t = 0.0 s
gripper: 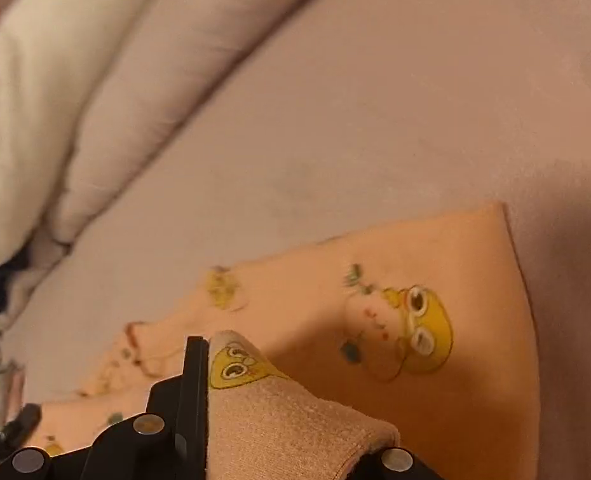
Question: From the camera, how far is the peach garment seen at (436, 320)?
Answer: 5.0 inches

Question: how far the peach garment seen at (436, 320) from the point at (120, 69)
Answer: 13.9 inches

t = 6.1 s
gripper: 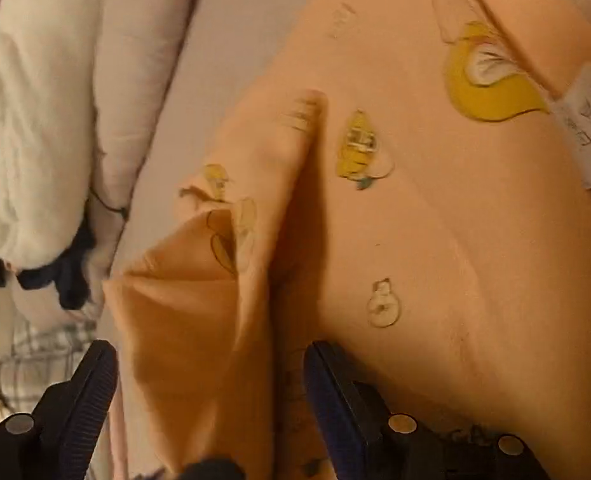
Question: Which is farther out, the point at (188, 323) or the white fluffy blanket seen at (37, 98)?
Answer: the white fluffy blanket seen at (37, 98)

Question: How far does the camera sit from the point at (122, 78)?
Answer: 14.0 inches

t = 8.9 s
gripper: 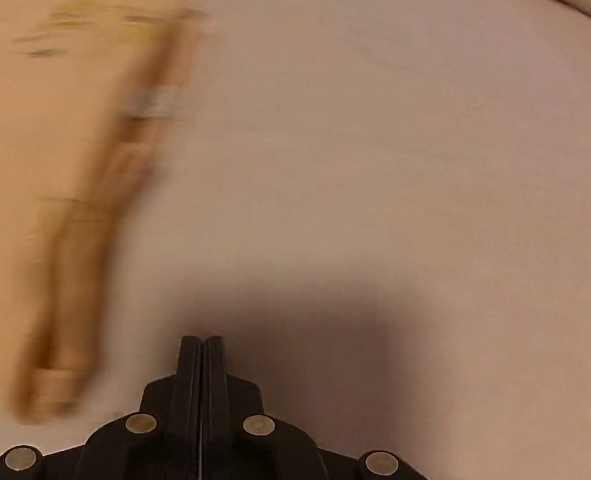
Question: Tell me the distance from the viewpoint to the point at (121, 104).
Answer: 5.0 inches

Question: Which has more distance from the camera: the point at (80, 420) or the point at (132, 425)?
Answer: the point at (80, 420)

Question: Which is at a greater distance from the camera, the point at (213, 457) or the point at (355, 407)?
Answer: the point at (355, 407)

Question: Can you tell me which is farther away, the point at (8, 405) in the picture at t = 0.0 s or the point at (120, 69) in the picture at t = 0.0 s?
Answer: the point at (8, 405) in the picture at t = 0.0 s

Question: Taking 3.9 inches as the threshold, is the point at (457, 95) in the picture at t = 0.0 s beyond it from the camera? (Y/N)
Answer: Y

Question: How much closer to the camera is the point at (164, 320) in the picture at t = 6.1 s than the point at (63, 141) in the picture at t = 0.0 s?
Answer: 9.5 inches

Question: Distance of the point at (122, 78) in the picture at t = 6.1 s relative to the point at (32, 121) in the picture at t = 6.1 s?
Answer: 5.4 inches

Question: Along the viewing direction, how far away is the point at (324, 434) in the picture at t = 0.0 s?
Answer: 2.7 inches

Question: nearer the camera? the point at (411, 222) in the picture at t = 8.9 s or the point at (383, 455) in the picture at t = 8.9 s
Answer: the point at (383, 455) in the picture at t = 8.9 s

